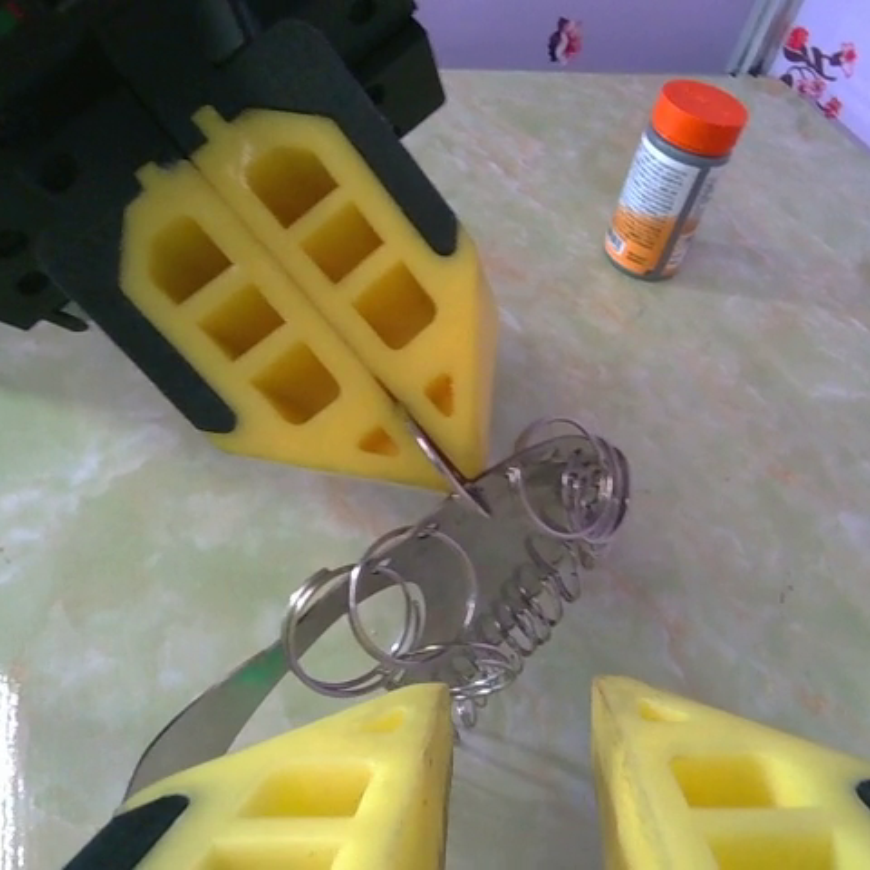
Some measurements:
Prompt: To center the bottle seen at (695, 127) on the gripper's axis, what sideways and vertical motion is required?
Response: Right by 9.9cm, then up by 6.5cm.

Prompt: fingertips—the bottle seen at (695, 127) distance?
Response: 36.6cm.

